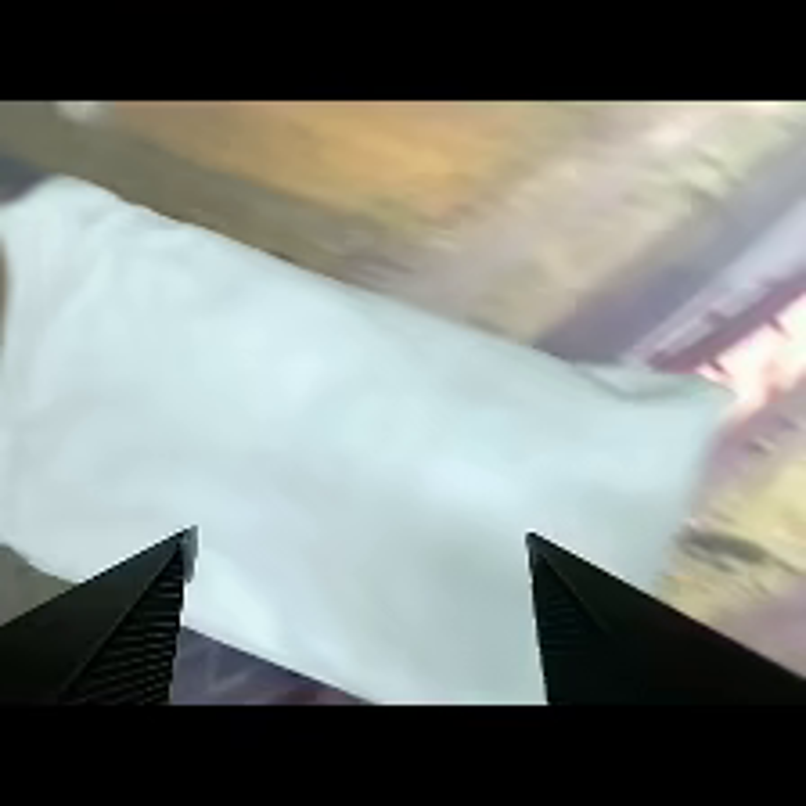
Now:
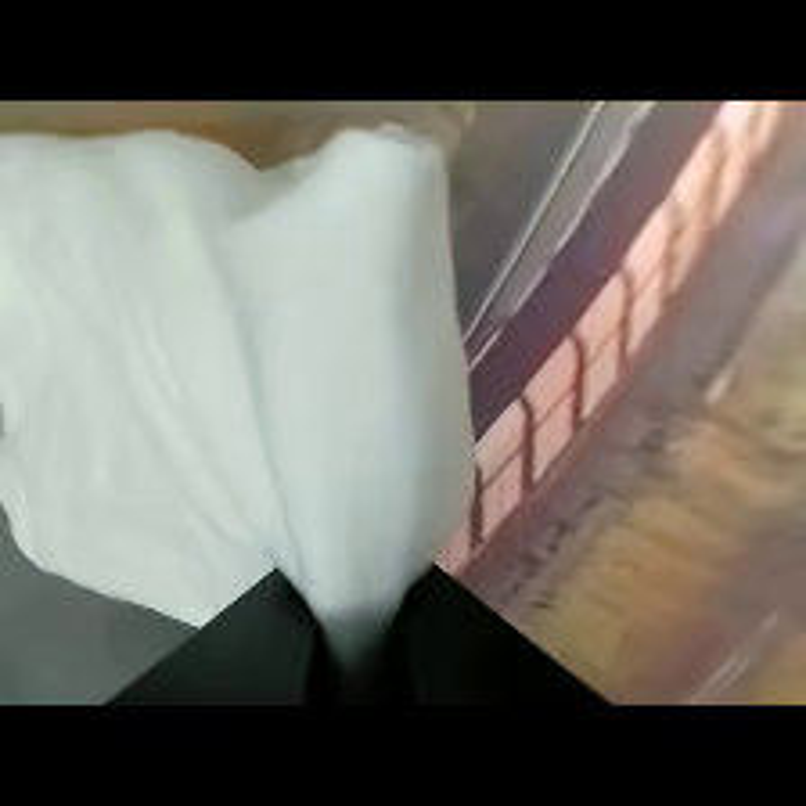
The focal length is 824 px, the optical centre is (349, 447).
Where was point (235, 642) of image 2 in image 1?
on the gripper
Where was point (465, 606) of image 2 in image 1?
on the gripper
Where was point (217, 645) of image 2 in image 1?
on the gripper
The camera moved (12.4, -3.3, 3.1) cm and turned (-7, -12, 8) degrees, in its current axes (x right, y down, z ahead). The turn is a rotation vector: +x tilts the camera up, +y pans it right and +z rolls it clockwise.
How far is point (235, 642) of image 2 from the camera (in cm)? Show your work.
Same point in image 1: it moves with the camera, so can't triangulate
Estimated depth ~ 13.9 cm
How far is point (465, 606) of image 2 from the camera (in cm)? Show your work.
Same point in image 1: it moves with the camera, so can't triangulate
Estimated depth ~ 15.5 cm
